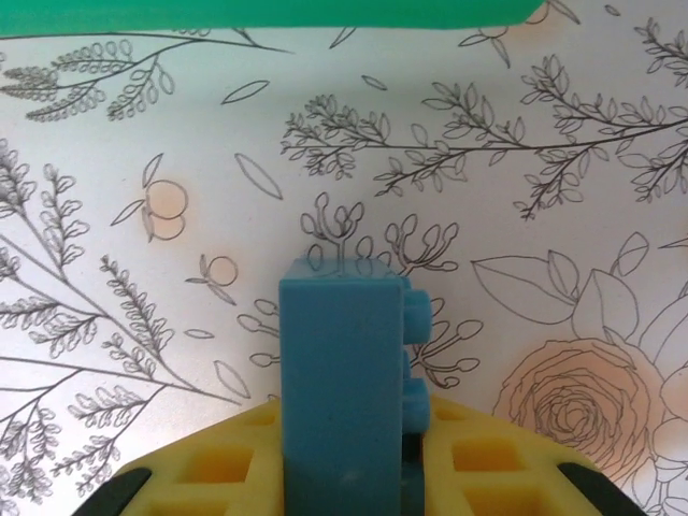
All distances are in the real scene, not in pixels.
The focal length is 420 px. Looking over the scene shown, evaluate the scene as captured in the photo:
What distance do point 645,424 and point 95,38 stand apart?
0.154 metres

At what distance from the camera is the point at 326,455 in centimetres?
6.7

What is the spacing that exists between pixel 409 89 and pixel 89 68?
0.071m

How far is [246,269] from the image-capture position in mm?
96

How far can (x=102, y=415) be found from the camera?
10.0cm

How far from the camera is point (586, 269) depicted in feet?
0.311

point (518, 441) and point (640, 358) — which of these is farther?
point (640, 358)

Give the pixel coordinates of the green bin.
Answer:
(269, 13)

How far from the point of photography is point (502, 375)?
0.097 metres

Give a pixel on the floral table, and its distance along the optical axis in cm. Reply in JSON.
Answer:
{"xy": [129, 215], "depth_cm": 9.5}

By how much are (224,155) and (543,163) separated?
71 millimetres

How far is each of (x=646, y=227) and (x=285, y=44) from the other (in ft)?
0.296

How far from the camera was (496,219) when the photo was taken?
0.308ft

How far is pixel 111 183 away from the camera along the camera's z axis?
3.71 inches

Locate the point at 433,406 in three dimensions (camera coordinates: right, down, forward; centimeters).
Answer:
(1.7, 3.0, 8.4)

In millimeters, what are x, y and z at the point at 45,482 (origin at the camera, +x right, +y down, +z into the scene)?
(-74, 55, 101)

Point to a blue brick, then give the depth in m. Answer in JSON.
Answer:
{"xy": [344, 376], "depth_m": 0.066}

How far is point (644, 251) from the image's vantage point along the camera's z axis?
0.309 ft

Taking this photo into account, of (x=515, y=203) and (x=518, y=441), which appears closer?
(x=518, y=441)
